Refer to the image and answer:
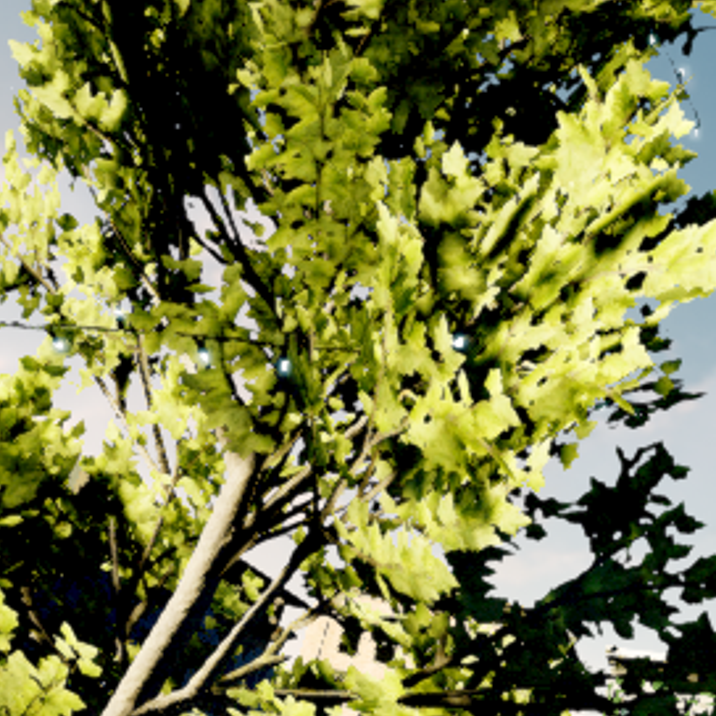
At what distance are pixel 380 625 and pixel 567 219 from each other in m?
4.80

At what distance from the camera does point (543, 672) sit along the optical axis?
15.5ft

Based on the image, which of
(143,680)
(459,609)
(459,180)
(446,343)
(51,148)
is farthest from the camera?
(51,148)

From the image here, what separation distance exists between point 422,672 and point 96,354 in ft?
18.6

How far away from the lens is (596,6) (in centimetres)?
828

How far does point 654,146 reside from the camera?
4.09 m

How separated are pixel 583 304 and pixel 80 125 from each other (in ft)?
12.2

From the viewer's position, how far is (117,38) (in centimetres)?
603

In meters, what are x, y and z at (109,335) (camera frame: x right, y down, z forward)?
(-2.48, -0.17, 8.55)

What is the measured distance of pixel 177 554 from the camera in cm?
697

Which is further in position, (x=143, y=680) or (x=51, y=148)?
(x=51, y=148)

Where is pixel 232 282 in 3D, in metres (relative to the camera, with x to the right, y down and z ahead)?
(-0.65, -0.36, 4.51)

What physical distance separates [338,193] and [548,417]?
1600mm

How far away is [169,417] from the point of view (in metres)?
7.16

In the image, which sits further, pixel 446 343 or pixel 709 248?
pixel 709 248

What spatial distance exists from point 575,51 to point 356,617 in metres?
5.85

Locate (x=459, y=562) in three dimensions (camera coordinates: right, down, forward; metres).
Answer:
(0.57, 1.17, 4.63)

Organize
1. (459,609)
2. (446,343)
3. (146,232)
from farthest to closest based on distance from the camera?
(146,232) → (459,609) → (446,343)

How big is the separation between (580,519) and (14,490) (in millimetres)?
3450

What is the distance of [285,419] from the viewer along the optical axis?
17.3 feet

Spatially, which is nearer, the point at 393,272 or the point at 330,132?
the point at 393,272

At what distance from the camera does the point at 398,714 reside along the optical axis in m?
3.67

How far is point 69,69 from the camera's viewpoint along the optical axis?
5879 mm
